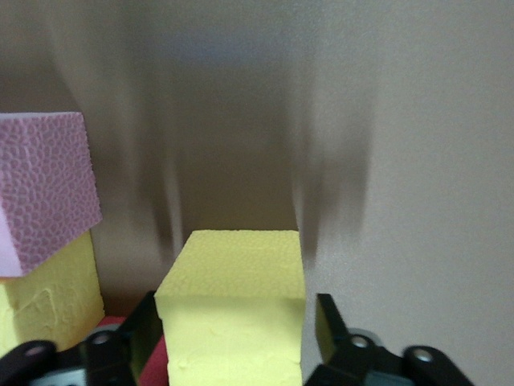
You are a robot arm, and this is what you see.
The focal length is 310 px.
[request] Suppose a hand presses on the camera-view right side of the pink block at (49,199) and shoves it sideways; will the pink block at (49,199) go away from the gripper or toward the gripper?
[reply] away from the gripper
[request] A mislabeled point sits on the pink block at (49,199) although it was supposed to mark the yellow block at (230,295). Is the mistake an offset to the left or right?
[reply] left
